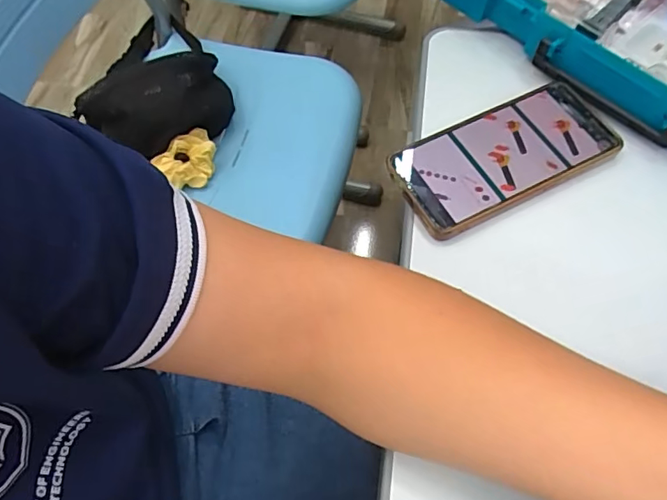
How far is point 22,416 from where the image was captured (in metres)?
0.219

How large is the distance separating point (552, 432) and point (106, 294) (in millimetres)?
189

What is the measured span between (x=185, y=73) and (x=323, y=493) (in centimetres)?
51.9

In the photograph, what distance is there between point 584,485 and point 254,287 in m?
0.165

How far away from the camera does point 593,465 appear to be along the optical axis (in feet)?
0.676

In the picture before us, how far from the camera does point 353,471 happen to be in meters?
0.418

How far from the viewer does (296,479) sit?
41.1 centimetres

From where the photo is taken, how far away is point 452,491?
271mm

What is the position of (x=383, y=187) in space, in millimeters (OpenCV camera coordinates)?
(107, -132, 1078)

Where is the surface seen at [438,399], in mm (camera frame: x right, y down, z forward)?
(48, 69, 233)

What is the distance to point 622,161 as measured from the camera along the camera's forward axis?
1.172 feet

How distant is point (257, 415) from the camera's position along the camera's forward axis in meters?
0.414

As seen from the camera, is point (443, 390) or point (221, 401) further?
point (221, 401)

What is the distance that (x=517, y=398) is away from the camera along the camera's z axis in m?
0.220

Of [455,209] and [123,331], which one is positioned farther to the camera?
[455,209]

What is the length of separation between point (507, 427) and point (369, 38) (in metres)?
1.155

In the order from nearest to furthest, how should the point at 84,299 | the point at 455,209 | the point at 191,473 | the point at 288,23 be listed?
the point at 84,299, the point at 455,209, the point at 191,473, the point at 288,23

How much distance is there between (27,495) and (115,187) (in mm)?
144

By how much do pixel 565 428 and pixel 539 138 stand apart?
219 millimetres

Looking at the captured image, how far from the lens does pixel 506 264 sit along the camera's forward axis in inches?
13.93

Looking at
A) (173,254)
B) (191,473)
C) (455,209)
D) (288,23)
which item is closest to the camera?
(173,254)

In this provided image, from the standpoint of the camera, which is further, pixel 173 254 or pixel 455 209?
pixel 455 209

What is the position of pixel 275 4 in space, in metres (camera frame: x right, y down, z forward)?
(-0.097, -0.409, 0.843)
